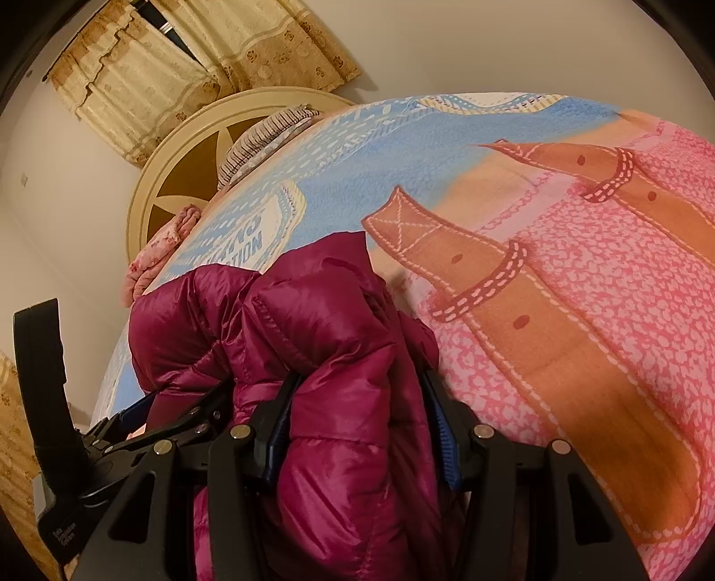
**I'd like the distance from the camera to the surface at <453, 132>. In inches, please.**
Around 10.6 inches.

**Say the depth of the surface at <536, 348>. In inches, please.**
I'd say 3.8 inches.

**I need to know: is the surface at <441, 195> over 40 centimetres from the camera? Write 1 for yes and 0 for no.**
0

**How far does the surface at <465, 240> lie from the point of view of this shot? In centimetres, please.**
Around 15.5 centimetres.

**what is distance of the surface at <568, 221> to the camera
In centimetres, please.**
The camera is 11.7 centimetres from the surface at <568, 221>.

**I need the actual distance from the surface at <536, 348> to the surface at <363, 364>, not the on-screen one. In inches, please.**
It's about 2.8 inches.

